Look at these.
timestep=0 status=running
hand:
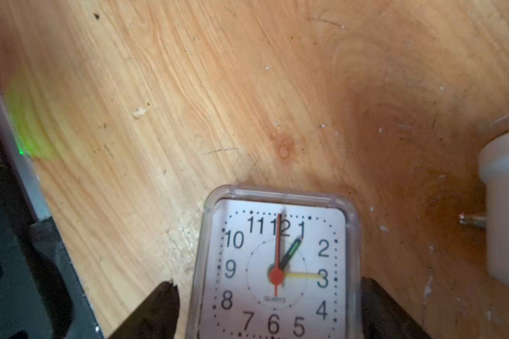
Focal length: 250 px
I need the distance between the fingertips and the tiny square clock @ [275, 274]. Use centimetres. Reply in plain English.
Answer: 0.7 cm from the fingertips.
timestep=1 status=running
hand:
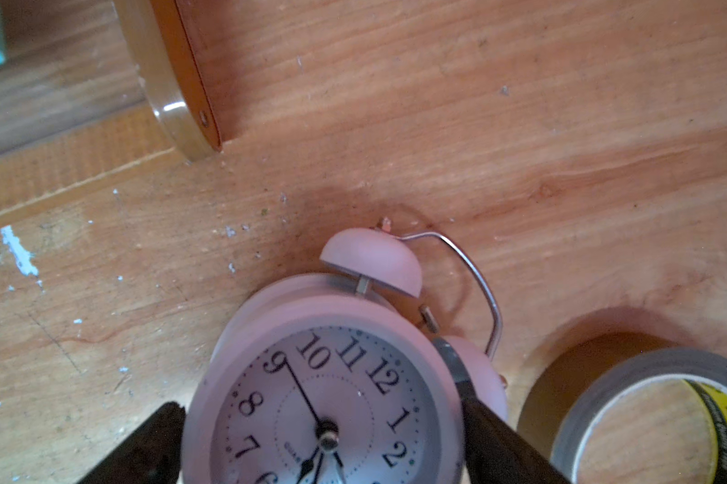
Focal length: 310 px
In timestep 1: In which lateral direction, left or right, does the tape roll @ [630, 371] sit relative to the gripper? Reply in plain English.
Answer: It's right for the tape roll @ [630, 371].
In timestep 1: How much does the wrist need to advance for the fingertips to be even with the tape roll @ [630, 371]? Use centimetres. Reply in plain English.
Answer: It's 2.3 cm.
